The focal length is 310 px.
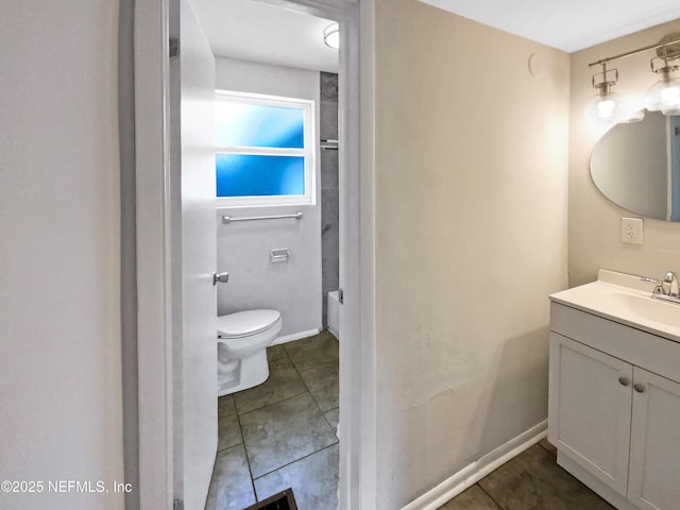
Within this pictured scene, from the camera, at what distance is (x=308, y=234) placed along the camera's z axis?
283cm

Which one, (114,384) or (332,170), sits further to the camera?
(332,170)

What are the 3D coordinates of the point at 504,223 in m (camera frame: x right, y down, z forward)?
(0.78, -0.15, 1.48)

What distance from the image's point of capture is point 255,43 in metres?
2.04

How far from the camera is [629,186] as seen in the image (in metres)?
1.51

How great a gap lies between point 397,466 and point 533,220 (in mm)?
1329

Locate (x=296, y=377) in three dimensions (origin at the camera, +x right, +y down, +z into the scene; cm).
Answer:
(-32, 92, 233)

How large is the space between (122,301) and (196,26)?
1005 mm

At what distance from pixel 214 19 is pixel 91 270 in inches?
65.9

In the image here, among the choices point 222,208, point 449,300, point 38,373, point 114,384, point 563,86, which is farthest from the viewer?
point 222,208

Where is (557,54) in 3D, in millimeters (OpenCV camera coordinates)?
(1122, -1034, 1607)

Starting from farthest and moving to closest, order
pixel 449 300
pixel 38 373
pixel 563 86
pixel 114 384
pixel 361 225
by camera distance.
1. pixel 563 86
2. pixel 449 300
3. pixel 361 225
4. pixel 114 384
5. pixel 38 373

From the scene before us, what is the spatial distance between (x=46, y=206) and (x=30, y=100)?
0.71 feet

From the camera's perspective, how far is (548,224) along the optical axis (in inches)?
65.7

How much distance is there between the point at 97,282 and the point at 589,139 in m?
2.17

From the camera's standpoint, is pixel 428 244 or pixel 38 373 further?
pixel 428 244

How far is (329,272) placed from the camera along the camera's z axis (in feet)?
9.72

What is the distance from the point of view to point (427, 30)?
1187 mm

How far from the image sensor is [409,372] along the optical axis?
1269 mm

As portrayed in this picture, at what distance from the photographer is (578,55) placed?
1632mm

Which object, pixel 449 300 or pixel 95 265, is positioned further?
pixel 449 300

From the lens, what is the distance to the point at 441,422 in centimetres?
138

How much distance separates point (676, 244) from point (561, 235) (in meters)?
0.44
